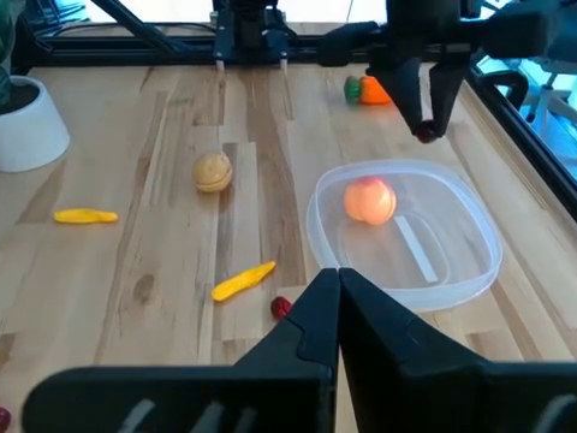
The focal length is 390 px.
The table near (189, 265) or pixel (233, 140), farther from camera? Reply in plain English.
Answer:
Pixel (233, 140) is deeper.
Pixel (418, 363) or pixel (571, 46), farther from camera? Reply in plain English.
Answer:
Pixel (571, 46) is deeper.
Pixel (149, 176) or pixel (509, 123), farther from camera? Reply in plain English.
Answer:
Pixel (509, 123) is deeper.
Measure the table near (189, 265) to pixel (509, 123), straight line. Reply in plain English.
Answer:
Straight line: 19.2in.
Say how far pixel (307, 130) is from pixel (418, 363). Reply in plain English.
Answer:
Somewhere around 20.0in.
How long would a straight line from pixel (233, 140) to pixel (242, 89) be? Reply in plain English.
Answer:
About 5.3in, straight-line.
